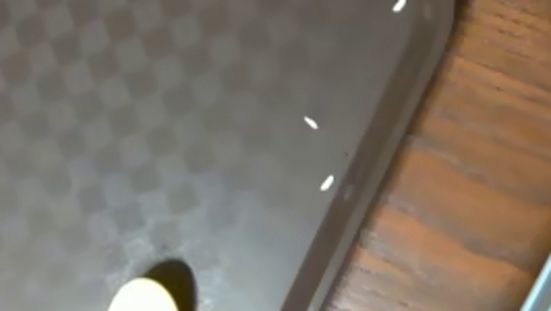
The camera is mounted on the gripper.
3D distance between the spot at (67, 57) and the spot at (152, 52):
0.037 m.
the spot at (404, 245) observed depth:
0.262 m.
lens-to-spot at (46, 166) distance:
0.295 m.
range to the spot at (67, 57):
0.291 m.
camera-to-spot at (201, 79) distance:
0.278 m.
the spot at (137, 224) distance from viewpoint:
0.286 m.
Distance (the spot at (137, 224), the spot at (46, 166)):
0.046 m.
